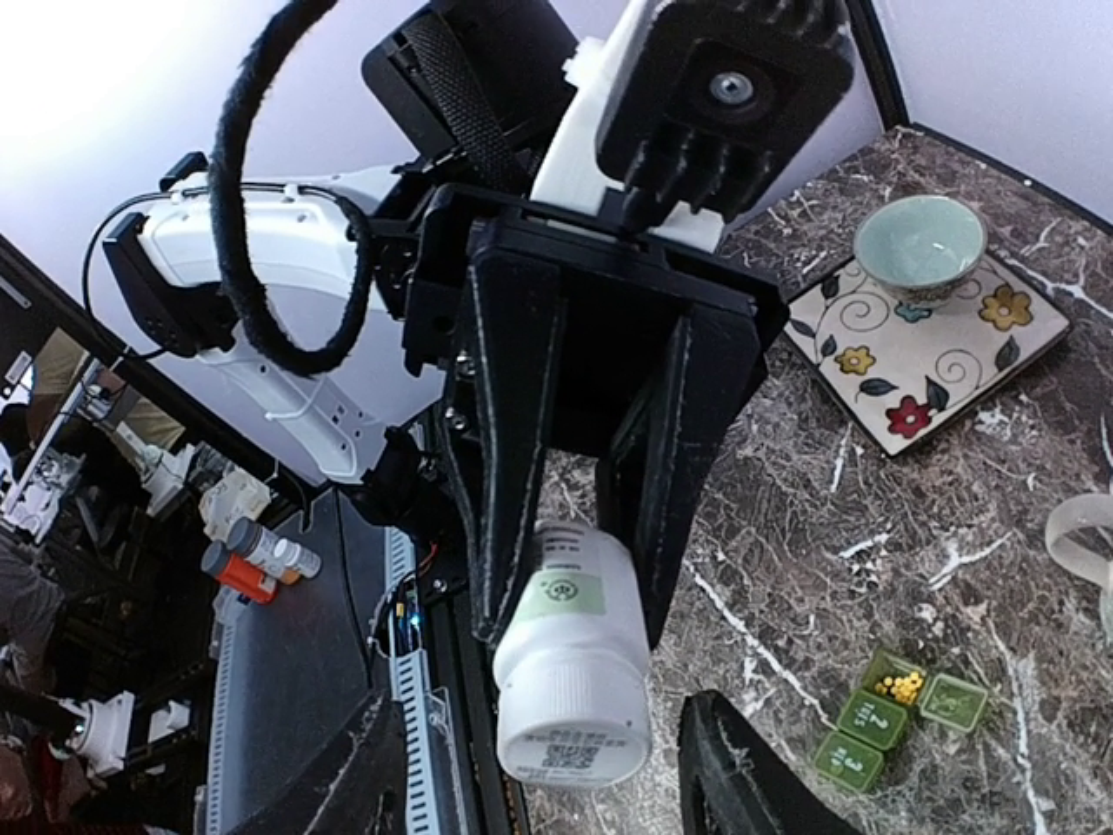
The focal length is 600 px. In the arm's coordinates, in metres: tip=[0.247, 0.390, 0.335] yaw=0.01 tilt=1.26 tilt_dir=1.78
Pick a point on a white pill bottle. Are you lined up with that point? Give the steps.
White pill bottle: at (574, 651)
Going straight down, the gripper lands at: (542, 721)
Gap right in the image: about 0.010 m
Gap up in the image: about 0.009 m
Image right, in the arm's axes = (cos(yaw), sin(yaw)) = (cos(0.01), sin(0.01)) = (1.000, 0.010)
Image up, in the arm's axes = (-sin(yaw), cos(yaw)) = (-0.010, 1.000)
Move = gap right * image right + gap up * image up = 0.010 * (1.000, 0.010) + 0.009 * (-0.010, 1.000) = (0.010, 0.009) m
Target = tip + move = (0.247, 0.390) + (0.010, 0.009) = (0.257, 0.399) m
Length of the move = sqrt(0.010^2 + 0.009^2) = 0.013 m
Lined up (within 0.02 m)? 0.013 < 0.02, so yes
